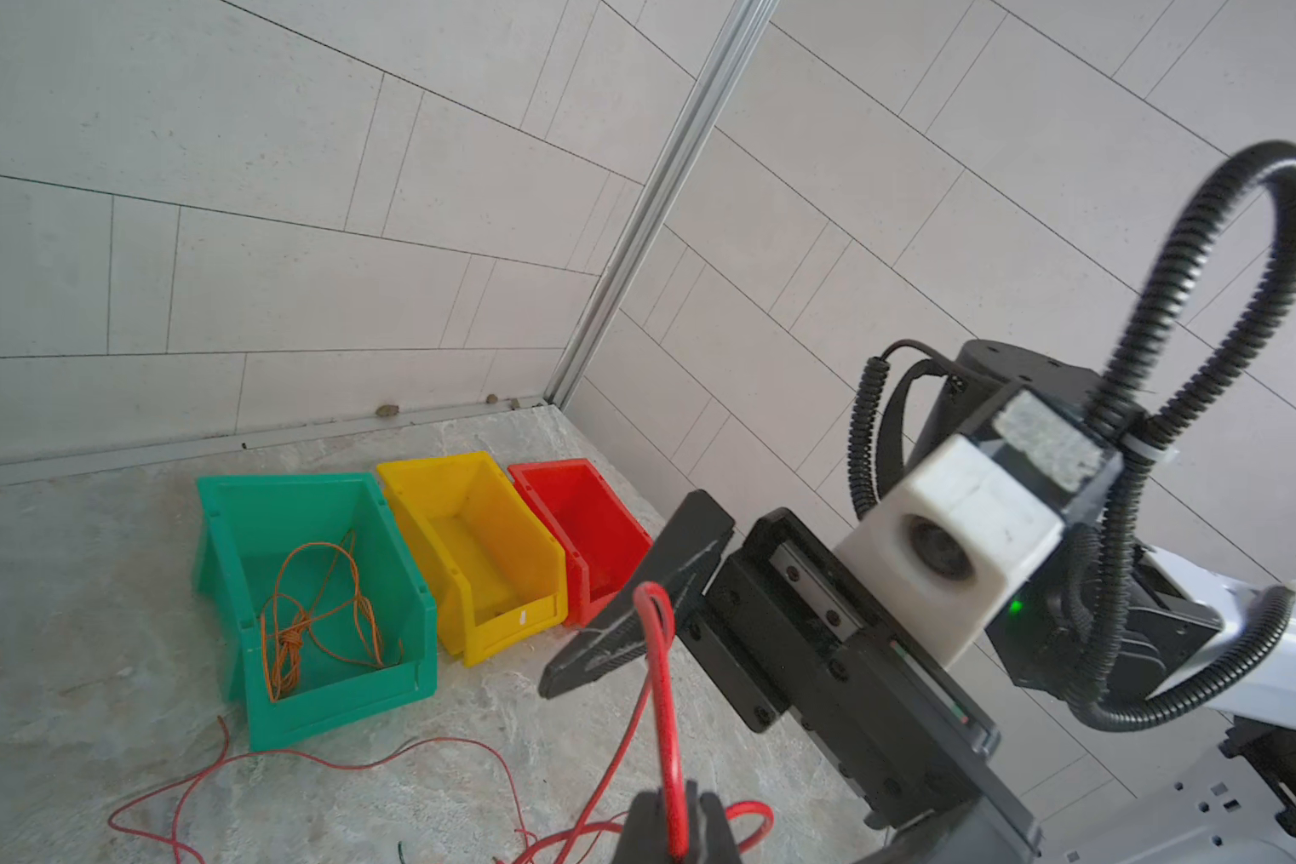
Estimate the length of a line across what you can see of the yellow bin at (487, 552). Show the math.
Physical span ~ 18.4 cm
Opposite edges: (450, 457), (518, 641)
Apparent span = sqrt((518 - 450)**2 + (641 - 457)**2) = 196 px
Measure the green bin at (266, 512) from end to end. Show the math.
Physical span ~ 18.1 cm
Opposite edges: (284, 475), (348, 722)
Apparent span = sqrt((348 - 284)**2 + (722 - 475)**2) = 255 px
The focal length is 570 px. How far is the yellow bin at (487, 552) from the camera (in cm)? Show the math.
Distance = focal length * physical span / apparent span = 570 * 18.4 / 196 = 53.5 cm
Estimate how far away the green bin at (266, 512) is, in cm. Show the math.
Distance = focal length * physical span / apparent span = 570 * 18.1 / 255 = 40.5 cm
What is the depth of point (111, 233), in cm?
38.8
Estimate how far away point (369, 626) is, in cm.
47.0
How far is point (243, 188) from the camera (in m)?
0.427
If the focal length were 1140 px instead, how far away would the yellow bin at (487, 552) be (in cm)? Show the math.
Distance = focal length * physical span / apparent span = 1140 * 18.4 / 196 = 107.0 cm
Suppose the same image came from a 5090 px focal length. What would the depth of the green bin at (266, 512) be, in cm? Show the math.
Distance = focal length * physical span / apparent span = 5090 * 18.1 / 255 = 361.3 cm
